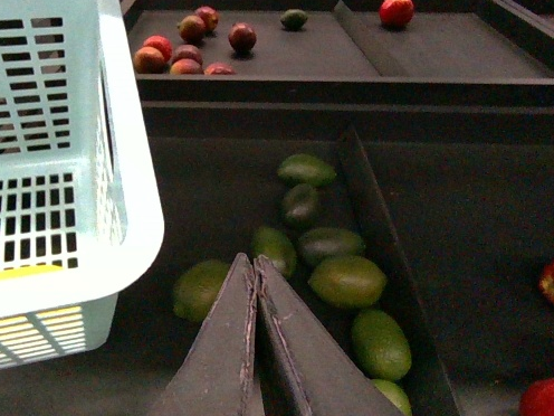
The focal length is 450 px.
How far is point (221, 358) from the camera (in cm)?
6.8
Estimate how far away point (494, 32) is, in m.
1.304
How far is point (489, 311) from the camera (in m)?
0.551
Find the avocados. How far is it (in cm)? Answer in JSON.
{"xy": [345, 281], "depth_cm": 53.0}
